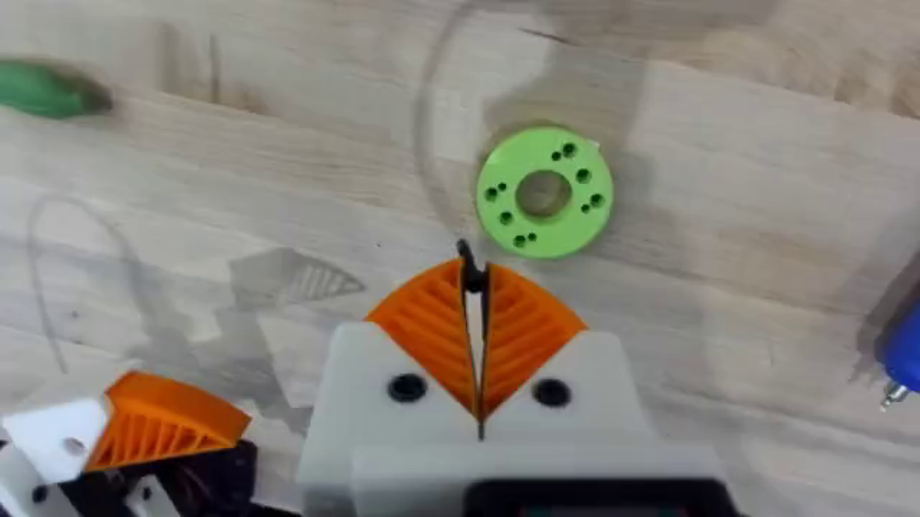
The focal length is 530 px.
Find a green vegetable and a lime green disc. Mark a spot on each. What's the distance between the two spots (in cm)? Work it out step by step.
Green vegetable: pixel (52, 88), depth ≈ 34.6 cm
Lime green disc: pixel (544, 193), depth ≈ 36.2 cm
Offset across the image ≈ 33.3 cm
Depth offset = 36.2 − 34.6 = 1.6 cm
Distance = √(offset across the image² + depth offset²) = √(33.3² + 1.6²) = 33.3 cm
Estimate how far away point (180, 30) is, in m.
0.353
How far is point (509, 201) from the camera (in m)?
0.349
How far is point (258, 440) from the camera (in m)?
0.465
